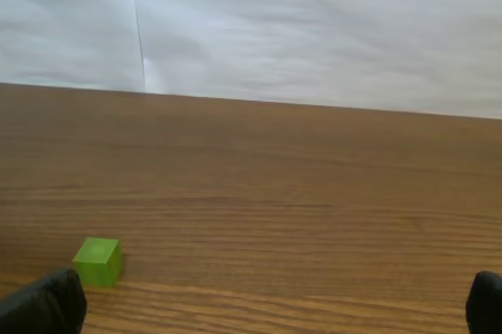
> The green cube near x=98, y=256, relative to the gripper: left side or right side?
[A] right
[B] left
[B]
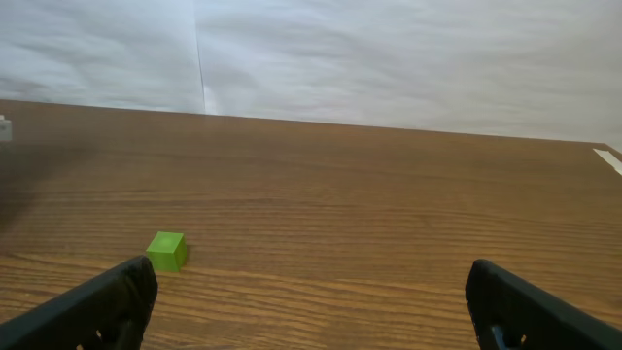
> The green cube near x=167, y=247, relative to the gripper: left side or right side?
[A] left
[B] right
[A]
